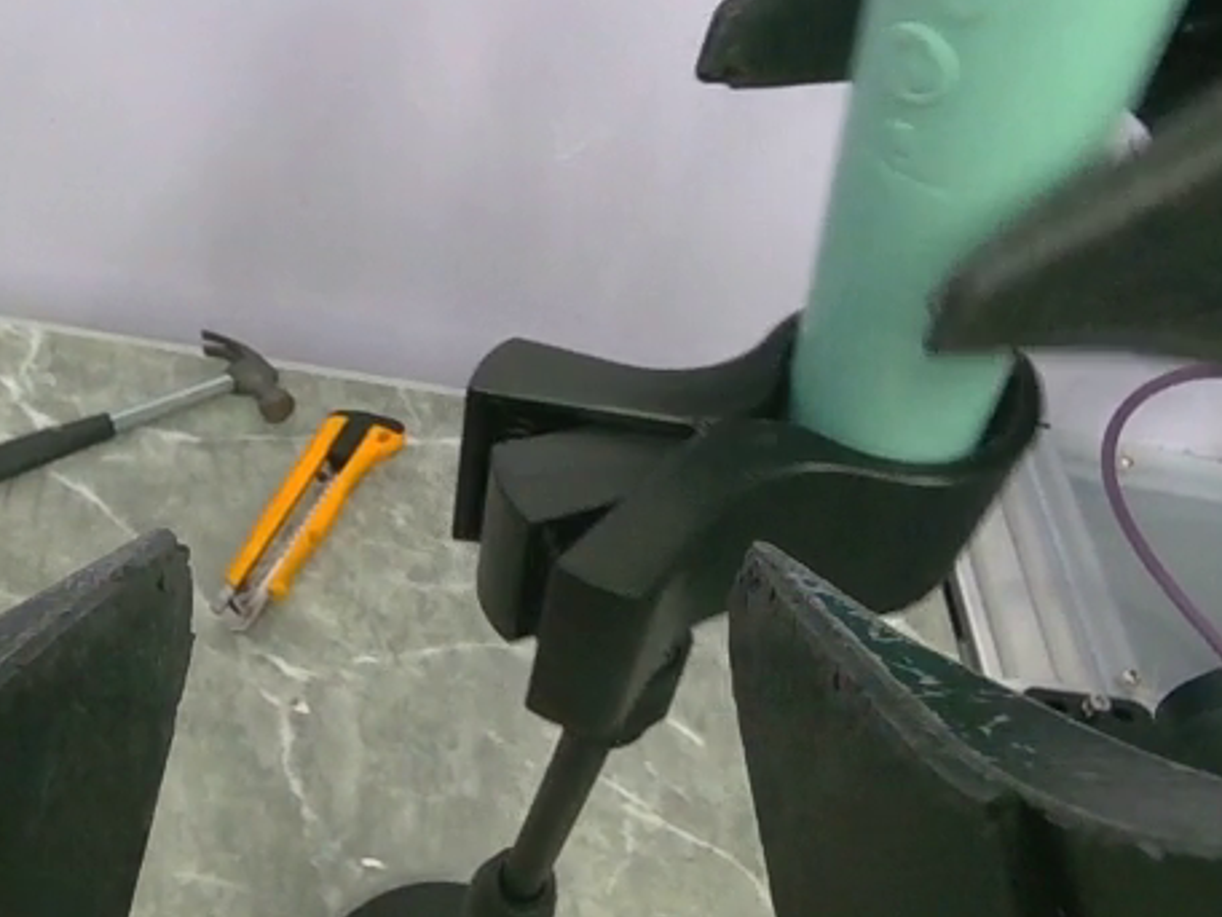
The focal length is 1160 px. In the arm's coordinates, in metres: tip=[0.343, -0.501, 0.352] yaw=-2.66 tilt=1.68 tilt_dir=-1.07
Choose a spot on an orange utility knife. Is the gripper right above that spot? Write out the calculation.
Orange utility knife: at (355, 438)
Going straight down, the gripper lands: below the picture
Gap right in the picture ≈ -0.025 m
Gap up in the picture ≈ 0.311 m
Picture right, in the arm's axes = (cos(yaw), sin(yaw)) = (cos(-2.66), sin(-2.66)) = (-0.886, -0.463)
Picture up, in the arm's axes = (-sin(yaw), cos(yaw)) = (0.463, -0.886)
Move = gap right * picture right + gap up * picture up = -0.025 * (-0.886, -0.463) + 0.311 * (0.463, -0.886) = (0.166, -0.264) m
New position = tip + move = (0.343, -0.501) + (0.166, -0.264) = (0.509, -0.765) m
Distance to move = sqrt(0.166^2 + (-0.264)^2) = 0.312 m
Lined up (within 0.02 m)? 0.312 >= 0.02, so no
